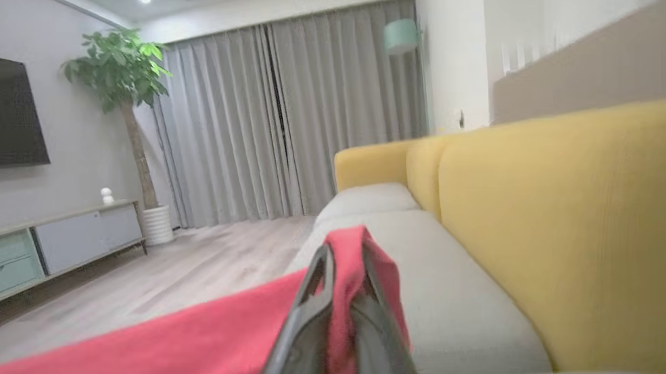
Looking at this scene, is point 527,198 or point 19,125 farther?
point 19,125

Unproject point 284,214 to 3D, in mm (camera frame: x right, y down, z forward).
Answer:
(-561, 319, 3838)

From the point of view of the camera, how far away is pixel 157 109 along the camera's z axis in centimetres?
389.5

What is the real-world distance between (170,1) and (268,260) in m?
2.985

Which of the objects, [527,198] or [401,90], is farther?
[401,90]

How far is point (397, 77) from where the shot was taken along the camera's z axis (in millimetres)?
3577

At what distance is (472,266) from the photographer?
2.626ft

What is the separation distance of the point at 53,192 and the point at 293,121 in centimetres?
222.7

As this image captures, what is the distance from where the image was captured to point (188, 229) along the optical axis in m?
3.923

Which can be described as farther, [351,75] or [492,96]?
[351,75]

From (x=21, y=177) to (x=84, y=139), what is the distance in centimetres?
69.6

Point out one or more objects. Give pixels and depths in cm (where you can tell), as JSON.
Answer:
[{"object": "low cabinet", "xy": [5, 253], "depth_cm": 178.4}, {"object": "mint lamp", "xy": [401, 35], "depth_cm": 298.3}, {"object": "potted tree", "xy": [120, 71], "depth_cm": 297.2}, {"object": "wood floor", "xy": [209, 246]}, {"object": "yellow-backed sofa", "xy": [579, 227], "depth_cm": 47.7}]

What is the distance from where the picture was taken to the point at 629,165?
1.420ft

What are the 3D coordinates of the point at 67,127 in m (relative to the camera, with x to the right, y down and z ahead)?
(-2.157, -0.481, 2.753)

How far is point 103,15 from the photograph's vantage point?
132.82 inches

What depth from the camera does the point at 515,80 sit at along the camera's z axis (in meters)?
1.402

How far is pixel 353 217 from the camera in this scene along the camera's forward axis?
1519mm

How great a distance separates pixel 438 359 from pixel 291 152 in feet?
11.157
